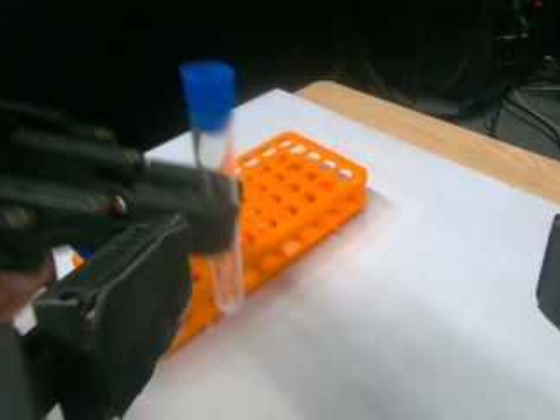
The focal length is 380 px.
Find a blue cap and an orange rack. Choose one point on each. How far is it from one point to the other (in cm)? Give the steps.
Blue cap: at (209, 76), depth: about 11.9 cm
Orange rack: at (303, 182), depth: about 35.2 cm
Difference across the image: about 2.4 cm
Depth difference = 35.2 - 11.9 = 23.3 cm
Straight-line distance = sqrt(difference across the image^2 + depth difference^2) = sqrt(2.4^2 + 23.3^2) = 23.4 cm
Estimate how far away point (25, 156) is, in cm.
15.0
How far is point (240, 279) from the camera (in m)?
0.172
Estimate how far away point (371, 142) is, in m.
0.473
